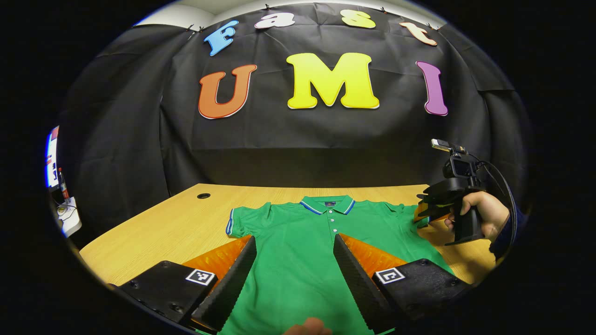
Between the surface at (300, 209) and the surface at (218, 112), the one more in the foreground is the surface at (300, 209).
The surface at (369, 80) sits 43.1cm from the camera.
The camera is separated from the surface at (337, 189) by 54.4cm.
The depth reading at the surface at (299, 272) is 20.2cm.
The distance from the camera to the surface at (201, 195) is 47.8cm.
